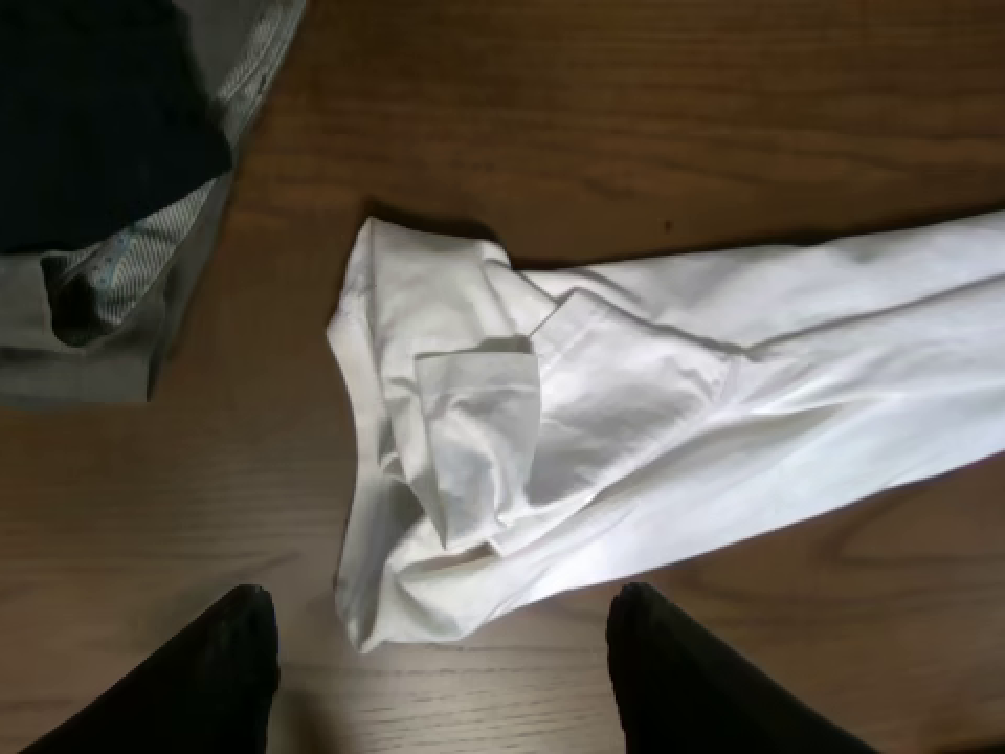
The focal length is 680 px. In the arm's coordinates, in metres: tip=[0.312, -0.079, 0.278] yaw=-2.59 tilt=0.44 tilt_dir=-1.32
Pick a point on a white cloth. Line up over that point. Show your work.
White cloth: at (622, 411)
Where the gripper would land: (371, 420)
Error right in the picture ≈ 0.132 m
Error up in the picture ≈ 0.007 m
Picture right, in the arm's axes = (cos(yaw), sin(yaw)) = (cos(-2.59), sin(-2.59)) = (-0.852, -0.524)
Picture up, in the arm's axes = (-sin(yaw), cos(yaw)) = (0.524, -0.852)
Move = error right * picture right + error up * picture up = 0.132 * (-0.852, -0.524) + 0.007 * (0.524, -0.852) = (-0.109, -0.075) m
Goal = tip + move = (0.312, -0.079) + (-0.109, -0.075) = (0.203, -0.154) m
Distance to move = sqrt((-0.109)^2 + (-0.075)^2) = 0.132 m
Lined up already (within 0.02 m)? 0.132 >= 0.02, so no
